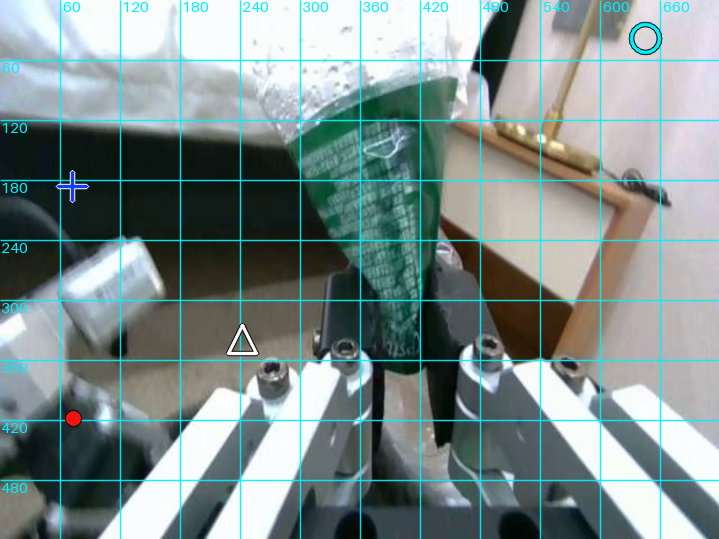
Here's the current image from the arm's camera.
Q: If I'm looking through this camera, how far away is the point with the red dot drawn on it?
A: ~157 mm
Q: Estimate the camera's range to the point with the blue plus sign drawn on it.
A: ~507 mm
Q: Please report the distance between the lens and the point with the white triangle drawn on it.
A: ~771 mm
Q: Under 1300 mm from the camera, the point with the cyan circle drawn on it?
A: yes
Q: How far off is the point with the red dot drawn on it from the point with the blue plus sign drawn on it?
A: ~468 mm
